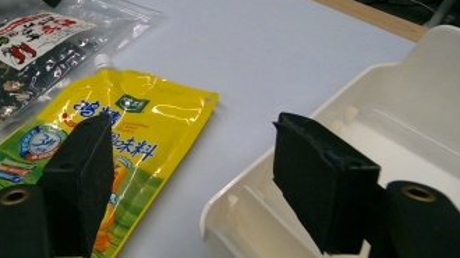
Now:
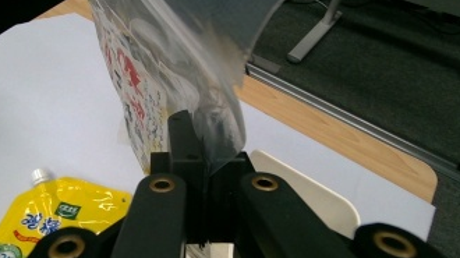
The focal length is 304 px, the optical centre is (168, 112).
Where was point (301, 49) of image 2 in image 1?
hidden
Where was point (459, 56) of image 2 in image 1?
out of view
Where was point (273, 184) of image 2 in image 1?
on the gripper
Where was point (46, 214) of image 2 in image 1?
[105, 103]
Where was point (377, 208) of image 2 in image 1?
out of view
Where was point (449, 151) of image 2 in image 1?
out of view
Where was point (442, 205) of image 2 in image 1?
out of view
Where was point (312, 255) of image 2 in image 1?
on the gripper
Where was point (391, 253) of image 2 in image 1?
on the gripper
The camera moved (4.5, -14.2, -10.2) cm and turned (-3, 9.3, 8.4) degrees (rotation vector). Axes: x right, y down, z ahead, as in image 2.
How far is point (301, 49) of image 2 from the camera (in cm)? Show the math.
In image 1: hidden, so can't triangulate
Depth by eye: about 151.4 cm
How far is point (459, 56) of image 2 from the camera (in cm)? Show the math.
In image 1: out of view, so can't triangulate
Depth by eye: about 149.2 cm
